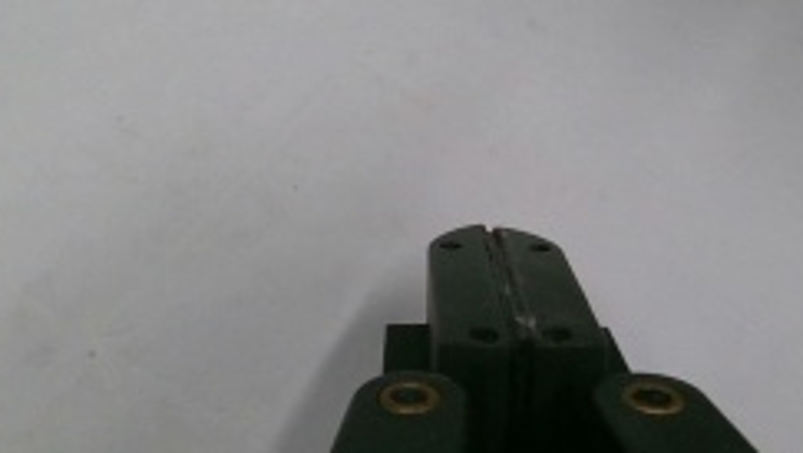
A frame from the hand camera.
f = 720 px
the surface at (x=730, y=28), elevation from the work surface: 0 centimeters
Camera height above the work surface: 10 centimeters
